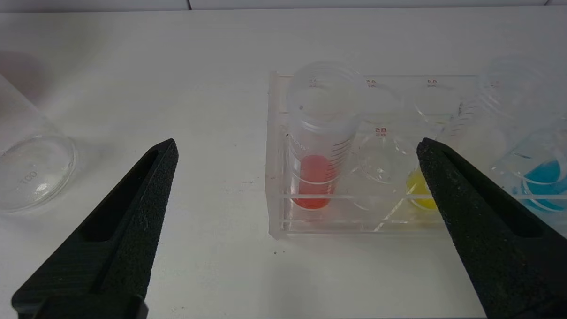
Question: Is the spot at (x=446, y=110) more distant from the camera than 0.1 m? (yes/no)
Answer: yes

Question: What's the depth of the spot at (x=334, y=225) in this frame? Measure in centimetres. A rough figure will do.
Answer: About 22 cm.

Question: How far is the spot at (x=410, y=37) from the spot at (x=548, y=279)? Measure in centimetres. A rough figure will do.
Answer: Around 31 cm, point to point.

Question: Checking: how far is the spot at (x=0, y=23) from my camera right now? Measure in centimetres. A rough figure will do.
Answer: 34 cm or so.

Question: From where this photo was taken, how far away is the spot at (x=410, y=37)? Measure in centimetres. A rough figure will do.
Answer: Approximately 32 cm.

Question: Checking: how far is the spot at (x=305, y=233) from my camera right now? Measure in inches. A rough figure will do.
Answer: Its depth is about 8 in.

